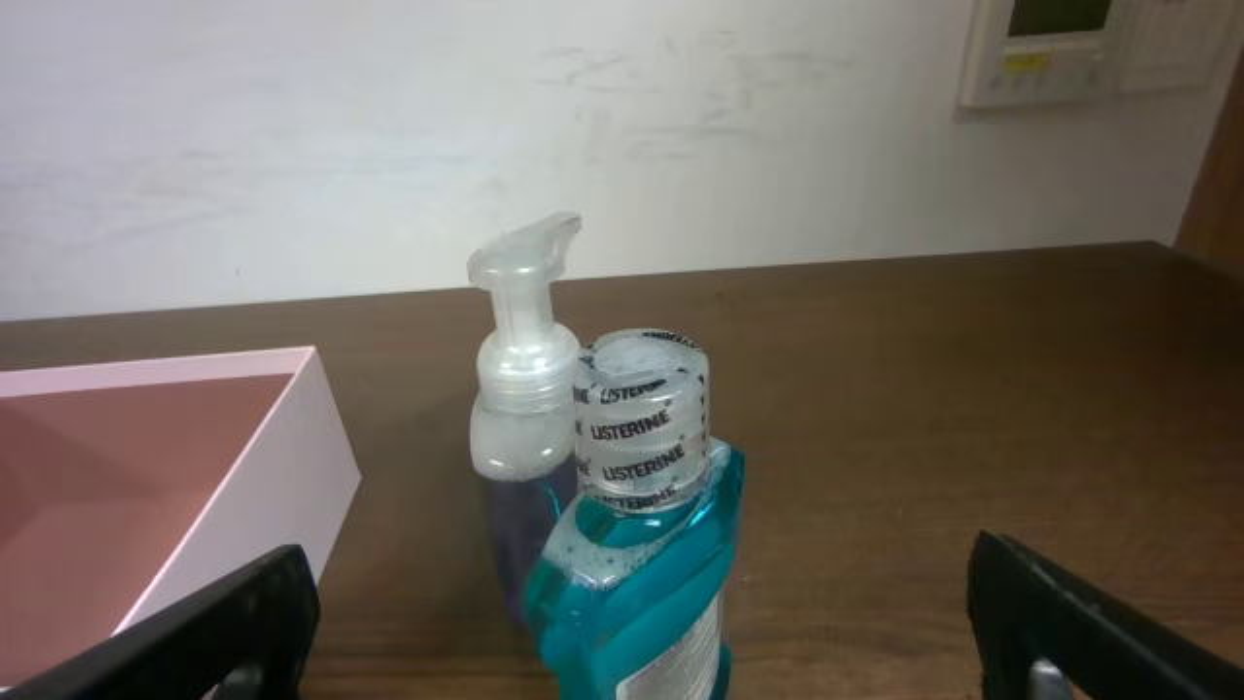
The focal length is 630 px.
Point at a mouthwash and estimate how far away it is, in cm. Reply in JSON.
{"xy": [642, 564], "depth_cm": 14.5}
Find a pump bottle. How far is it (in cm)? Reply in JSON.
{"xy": [519, 397], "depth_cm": 23.8}
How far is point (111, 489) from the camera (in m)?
0.371
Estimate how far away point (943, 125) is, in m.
0.568
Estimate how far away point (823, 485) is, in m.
0.352
